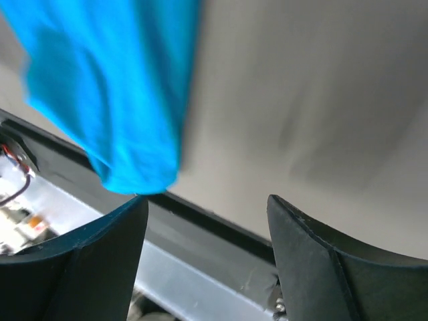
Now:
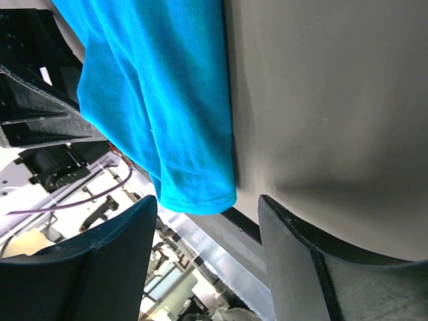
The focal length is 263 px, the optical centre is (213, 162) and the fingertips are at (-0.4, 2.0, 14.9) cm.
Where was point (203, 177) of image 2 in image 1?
[161, 154]
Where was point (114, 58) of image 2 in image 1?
[71, 49]
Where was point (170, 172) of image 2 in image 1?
[127, 153]
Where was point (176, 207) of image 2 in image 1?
[126, 187]
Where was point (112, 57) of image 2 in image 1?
[68, 48]
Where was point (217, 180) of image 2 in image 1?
[170, 159]
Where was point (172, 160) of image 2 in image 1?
[131, 141]
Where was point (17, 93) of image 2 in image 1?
out of view
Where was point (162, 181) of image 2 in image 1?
[116, 163]
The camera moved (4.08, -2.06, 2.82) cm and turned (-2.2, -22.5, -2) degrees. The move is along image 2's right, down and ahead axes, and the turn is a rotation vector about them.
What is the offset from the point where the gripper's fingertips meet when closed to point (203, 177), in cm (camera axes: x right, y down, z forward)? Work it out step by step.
Match in image 1: (161, 154)
Lens distortion: small
Corrected for the turn = (161, 154) rotated by (2.2, 22.5, 2) degrees = (266, 144)
Parallax in x = 266 - 203 = 63 px
Pixels from centre = 266 - 213 = 53 px
Depth = (focal length × move right - pixels from centre × move ahead) / parallax = (263 × 4.08 - 53 × 2.82) / 63 = (1073.04 - 149.46) / 63 = 923.58 / 63 = 14.7 cm
Right of the camera = (x - centre x) × depth / focal length = (203 - 213) × 14.7 / 263 = -0.6 cm
Down from the camera = (y - centre y) × depth / focal length = (177 - 162) × 14.7 / 263 = 0.8 cm
From the fingertips = (right, down, depth) - fingertips = (-0.6, 0.8, 14.7) - (-0.4, 2.0, 14.9) = (-0.2, -1.2, -0.2) cm
Would the fingertips close on that exact spot? maybe
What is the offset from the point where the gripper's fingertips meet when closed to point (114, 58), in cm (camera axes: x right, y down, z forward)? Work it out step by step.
Match in image 1: (71, 49)
Lens distortion: small
Corrected for the turn = (71, 49) rotated by (2.2, 22.5, 2) degrees = (188, 48)
Parallax in x = 188 - 114 = 74 px
Pixels from centre = 188 - 213 = -25 px
Depth = (focal length × move right - pixels from centre × move ahead) / parallax = (263 × 4.08 - (-25) × 2.82) / 74 = (1073.04 - (-70.5)) / 74 = 1143.54 / 74 = 15.5 cm
Right of the camera ≈ -5.9 cm
Down from the camera ≈ -6.2 cm
From the fingertips = (right, down, depth) - fingertips = (-5.9, -6.2, 15.5) - (-0.4, 2.0, 14.9) = (-5.5, -8.2, 0.6) cm
Would the fingertips close on that exact spot? no
